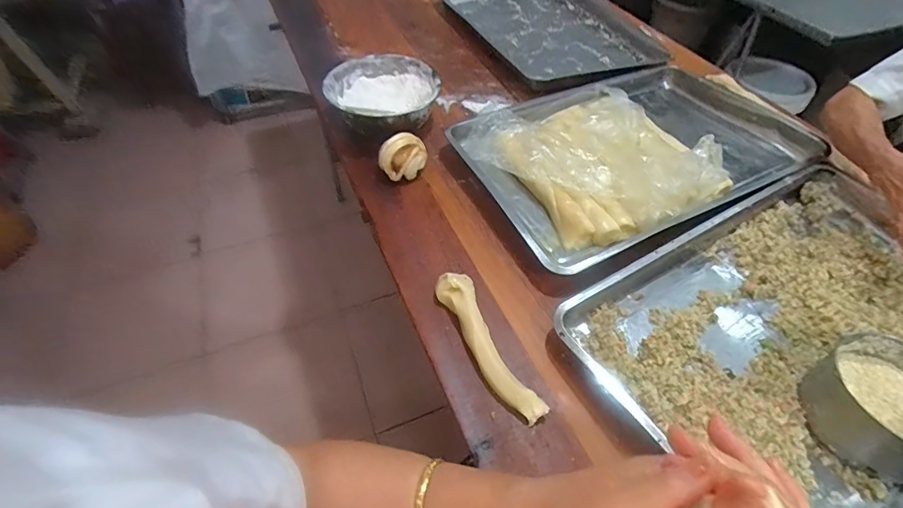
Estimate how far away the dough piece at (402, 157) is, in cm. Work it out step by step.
Opposite edges: (399, 132), (399, 181)
True size ≈ 8.8 cm
Size in the image = 181 - 132 = 49 px
Focal length ≈ 430 px
Distance = focal length · true size / size in the image = 430 · 8.8 / 49 = 77.2 cm
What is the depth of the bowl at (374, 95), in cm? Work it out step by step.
Opposite edges: (322, 90), (440, 90)
True size ≈ 24.3 cm
Size in the image = 440 - 322 = 118 px
Distance = focal length · true size / size in the image = 430 · 24.3 / 118 = 88.6 cm
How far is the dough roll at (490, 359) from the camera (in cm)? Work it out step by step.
Opposite edges: (444, 273), (535, 424)
True size ≈ 23.0 cm
Size in the image = √((535 - 444)² + (424 - 273)²) = 176 px
Distance = focal length · true size / size in the image = 430 · 23.0 / 176 = 56.2 cm
